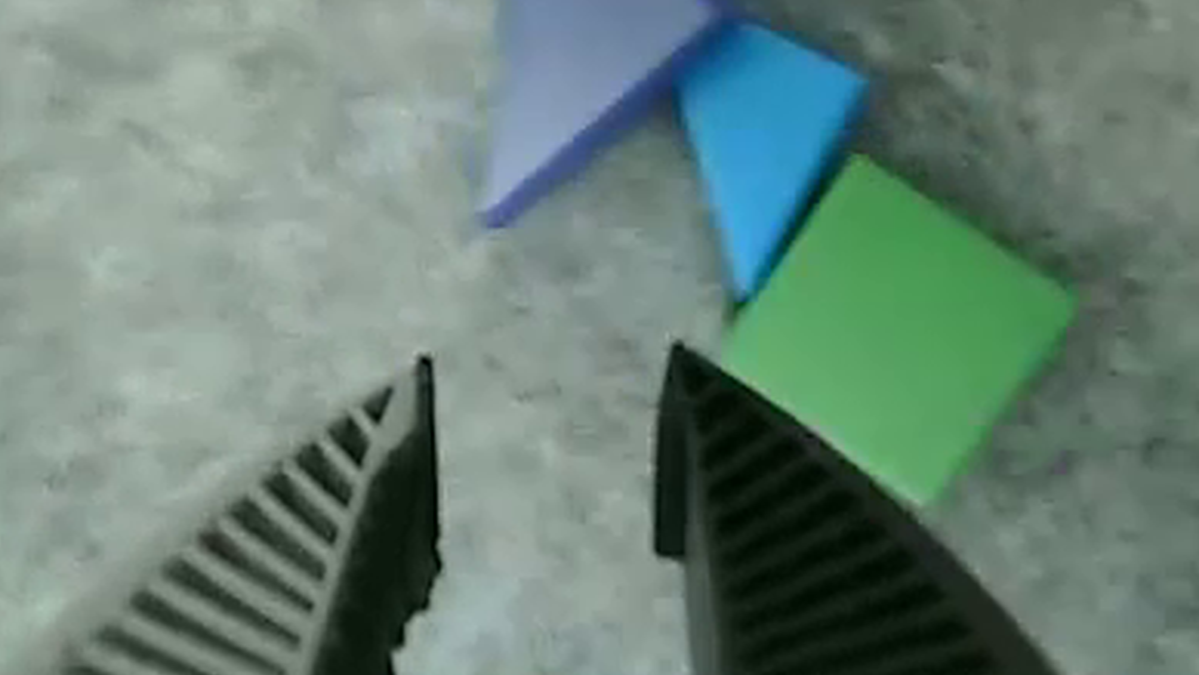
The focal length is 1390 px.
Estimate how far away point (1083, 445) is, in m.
0.191
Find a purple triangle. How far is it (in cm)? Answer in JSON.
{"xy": [590, 7], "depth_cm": 19.6}
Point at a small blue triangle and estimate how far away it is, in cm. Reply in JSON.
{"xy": [765, 134], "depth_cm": 19.5}
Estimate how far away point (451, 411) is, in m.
0.211
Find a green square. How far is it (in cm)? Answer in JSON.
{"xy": [898, 328], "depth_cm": 18.7}
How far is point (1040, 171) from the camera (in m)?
0.193
